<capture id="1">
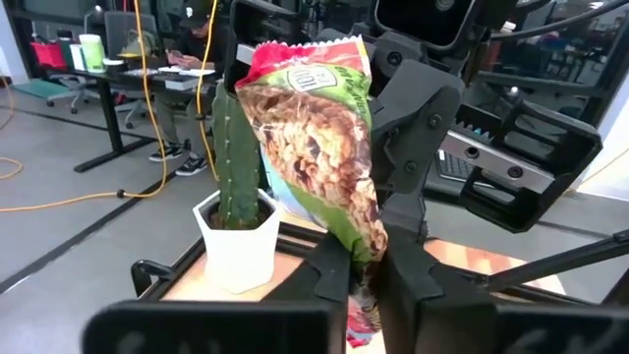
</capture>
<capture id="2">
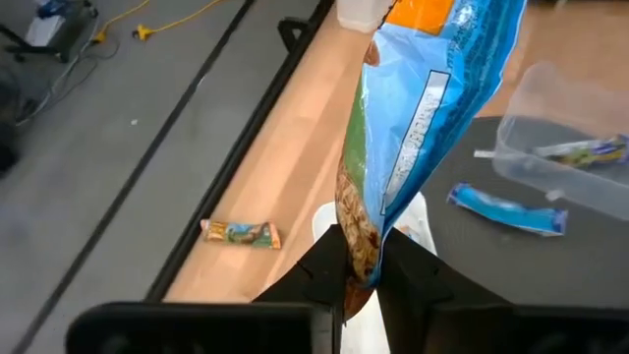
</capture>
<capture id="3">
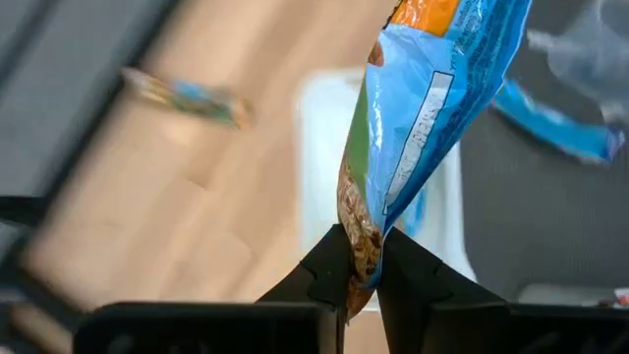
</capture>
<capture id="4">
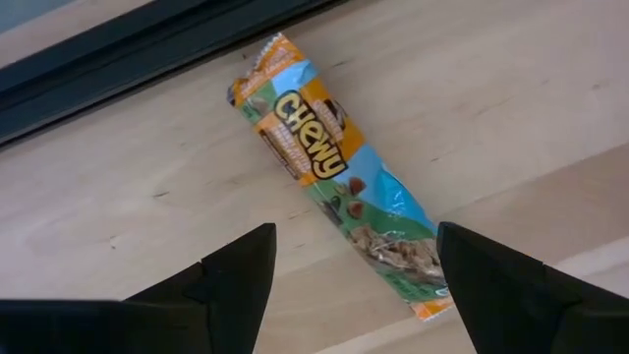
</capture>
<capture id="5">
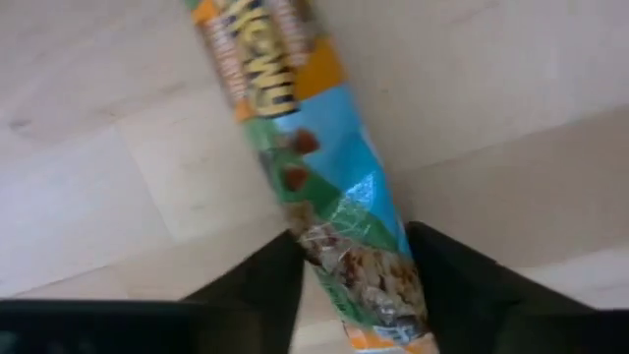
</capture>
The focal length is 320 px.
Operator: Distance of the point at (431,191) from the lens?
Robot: 0.10 metres
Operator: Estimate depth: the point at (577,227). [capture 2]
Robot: 0.39 metres
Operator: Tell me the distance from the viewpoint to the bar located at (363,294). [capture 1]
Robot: 0.09 metres
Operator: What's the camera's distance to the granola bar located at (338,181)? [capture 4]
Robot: 0.12 metres
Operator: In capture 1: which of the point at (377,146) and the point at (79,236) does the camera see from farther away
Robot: The point at (79,236)
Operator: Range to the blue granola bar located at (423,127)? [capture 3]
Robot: 0.08 metres
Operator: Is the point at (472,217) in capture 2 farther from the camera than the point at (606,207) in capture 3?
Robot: Yes
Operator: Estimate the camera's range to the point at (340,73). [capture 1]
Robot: 0.09 metres
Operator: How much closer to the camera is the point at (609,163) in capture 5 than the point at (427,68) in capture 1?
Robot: 0.04 metres
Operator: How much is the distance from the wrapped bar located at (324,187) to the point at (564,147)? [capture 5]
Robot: 0.07 metres
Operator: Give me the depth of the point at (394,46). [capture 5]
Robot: 0.09 metres
